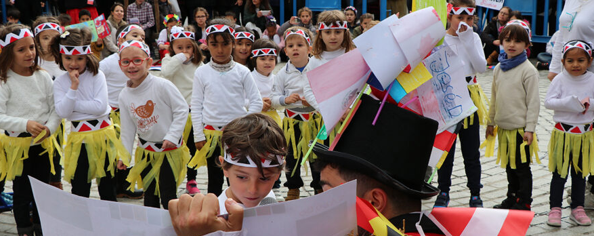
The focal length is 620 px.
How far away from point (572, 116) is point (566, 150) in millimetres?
286

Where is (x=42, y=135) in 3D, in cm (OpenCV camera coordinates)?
(-191, 13, 466)

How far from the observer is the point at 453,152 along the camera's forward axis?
18.8 feet

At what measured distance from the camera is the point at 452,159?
562cm

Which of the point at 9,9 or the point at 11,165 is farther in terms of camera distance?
the point at 9,9

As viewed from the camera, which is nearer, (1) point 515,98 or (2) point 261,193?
(2) point 261,193

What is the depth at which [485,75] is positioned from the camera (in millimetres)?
12210

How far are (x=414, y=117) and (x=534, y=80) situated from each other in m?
3.58

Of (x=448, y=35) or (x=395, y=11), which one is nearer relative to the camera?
(x=448, y=35)

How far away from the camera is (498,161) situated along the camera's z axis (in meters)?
5.47

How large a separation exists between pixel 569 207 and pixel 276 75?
9.70 feet

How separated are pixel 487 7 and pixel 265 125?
1199 centimetres

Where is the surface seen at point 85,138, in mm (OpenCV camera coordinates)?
(-1696, 160, 4977)

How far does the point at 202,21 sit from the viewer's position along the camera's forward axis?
11.8 m

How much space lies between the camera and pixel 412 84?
2.09 meters

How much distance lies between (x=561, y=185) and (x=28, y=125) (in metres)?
4.25

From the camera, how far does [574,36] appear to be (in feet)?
16.8

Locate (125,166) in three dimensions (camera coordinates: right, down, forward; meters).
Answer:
(-1.38, 0.39, 4.99)

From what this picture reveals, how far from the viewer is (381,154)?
2066 millimetres

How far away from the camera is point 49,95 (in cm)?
484

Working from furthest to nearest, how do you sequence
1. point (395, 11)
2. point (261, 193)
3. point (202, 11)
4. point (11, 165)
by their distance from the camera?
point (395, 11)
point (202, 11)
point (11, 165)
point (261, 193)

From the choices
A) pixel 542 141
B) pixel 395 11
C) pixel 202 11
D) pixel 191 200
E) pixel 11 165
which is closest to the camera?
pixel 191 200

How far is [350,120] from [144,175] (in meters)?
3.23
